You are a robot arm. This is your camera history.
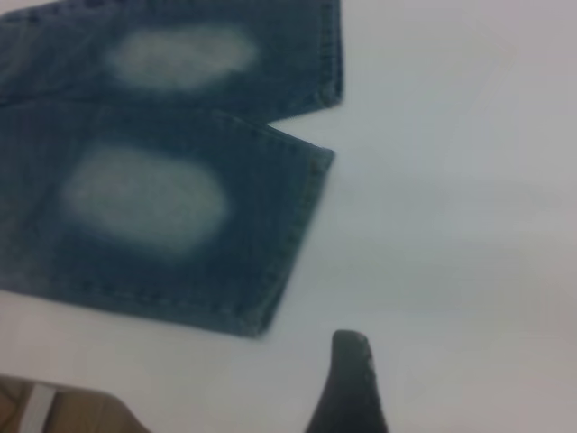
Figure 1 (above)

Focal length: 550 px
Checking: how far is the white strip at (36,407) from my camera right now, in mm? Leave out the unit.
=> 444
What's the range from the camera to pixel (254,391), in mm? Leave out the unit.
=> 418
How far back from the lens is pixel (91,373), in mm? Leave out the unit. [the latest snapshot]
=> 450
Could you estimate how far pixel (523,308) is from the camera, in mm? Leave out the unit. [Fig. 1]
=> 410
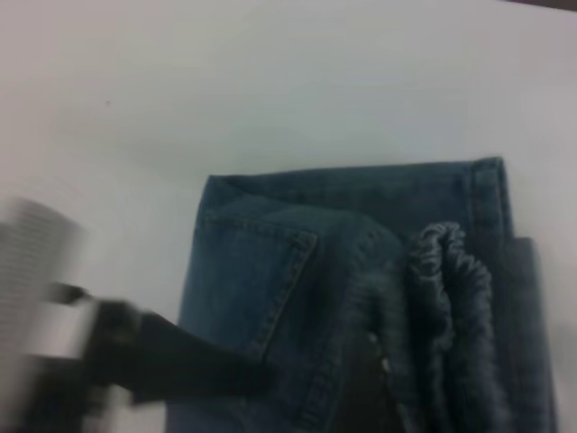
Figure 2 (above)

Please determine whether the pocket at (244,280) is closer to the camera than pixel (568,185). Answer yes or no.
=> no
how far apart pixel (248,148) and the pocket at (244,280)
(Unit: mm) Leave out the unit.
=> 124
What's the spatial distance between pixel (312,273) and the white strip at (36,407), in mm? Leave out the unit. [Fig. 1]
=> 246
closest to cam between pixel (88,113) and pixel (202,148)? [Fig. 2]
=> pixel (202,148)
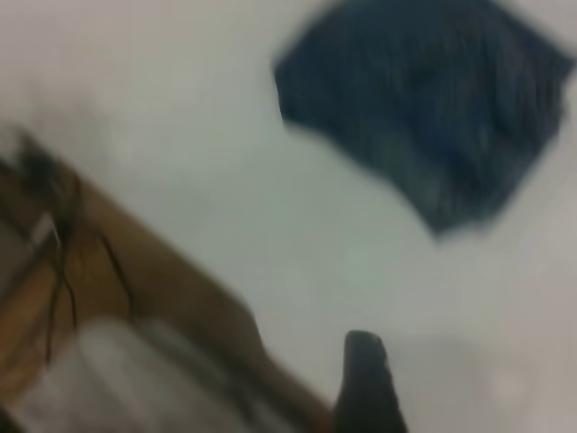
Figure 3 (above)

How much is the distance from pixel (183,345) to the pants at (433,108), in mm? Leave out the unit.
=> 323
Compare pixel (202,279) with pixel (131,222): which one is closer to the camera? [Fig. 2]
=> pixel (202,279)
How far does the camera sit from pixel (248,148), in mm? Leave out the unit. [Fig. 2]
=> 465
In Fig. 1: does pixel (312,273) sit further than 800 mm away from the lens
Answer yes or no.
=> no
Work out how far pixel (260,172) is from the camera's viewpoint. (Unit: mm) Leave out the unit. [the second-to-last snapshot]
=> 453
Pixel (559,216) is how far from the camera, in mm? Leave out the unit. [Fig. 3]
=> 501
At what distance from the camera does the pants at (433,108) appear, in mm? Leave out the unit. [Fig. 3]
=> 508
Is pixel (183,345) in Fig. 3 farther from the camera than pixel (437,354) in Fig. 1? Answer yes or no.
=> yes
